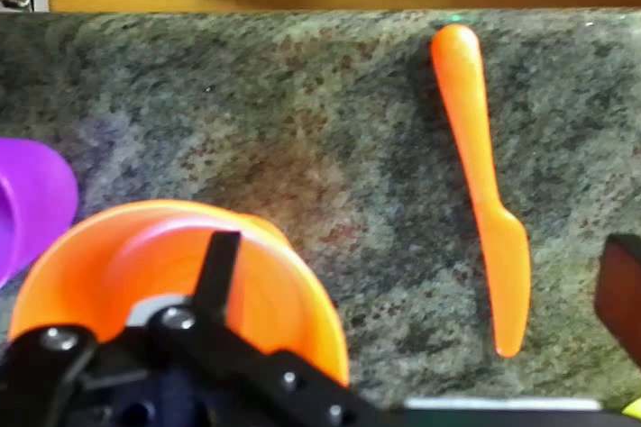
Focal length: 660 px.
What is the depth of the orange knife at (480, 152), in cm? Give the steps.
Real size ≈ 16.7 cm
Opposite edges: (452, 24), (522, 342)
Size in pixels = √((522 − 452)² + (342 − 24)²) = 326 px
Distance from the camera = focal length × real size / size in pixels = 660 × 16.7 / 326 = 33.8 cm
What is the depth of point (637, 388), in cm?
34.6
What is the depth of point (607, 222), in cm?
33.3
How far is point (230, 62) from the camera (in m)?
0.340
